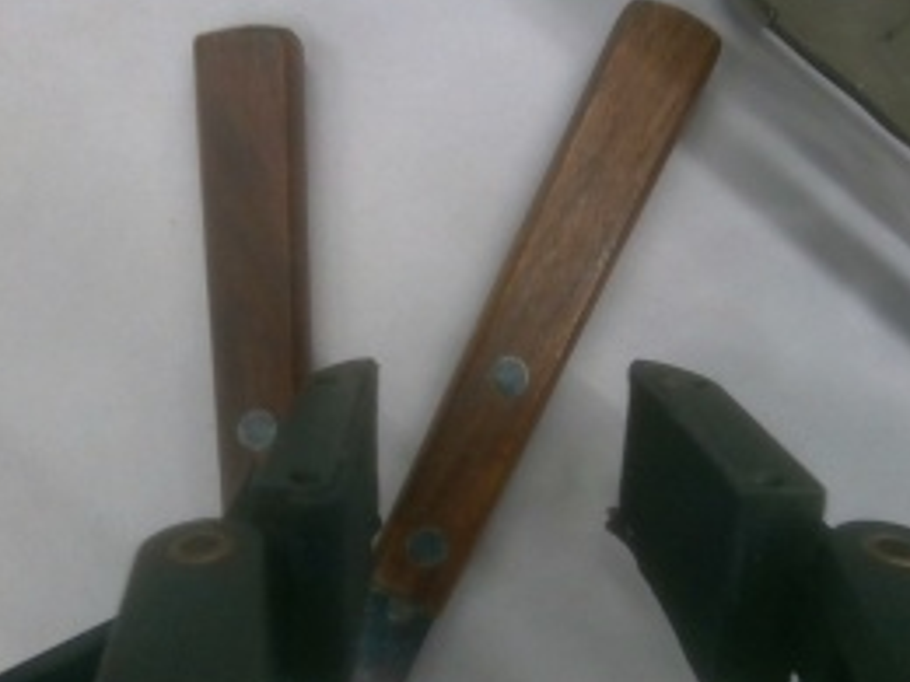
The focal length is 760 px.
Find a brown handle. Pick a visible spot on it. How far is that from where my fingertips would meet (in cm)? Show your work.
Where the fingertips would meet: pixel (493, 411), depth ≈ 11.2 cm
Brown handle: pixel (652, 68), depth ≈ 11.3 cm
Ahead = object depth - fingertip depth = 11.3 - 11.2 = 0.1 cm
Right of the fingertips ≈ 2.4 cm
Down from the fingertips ≈ -5.1 cm
Distance = sqrt(ahead^2 + right^2 + down^2) = sqrt(0.1^2 + 2.4^2 + (-5.1)^2) = 5.6 cm
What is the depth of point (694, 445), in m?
0.078
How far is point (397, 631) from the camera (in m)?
0.113
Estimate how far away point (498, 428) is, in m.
0.113
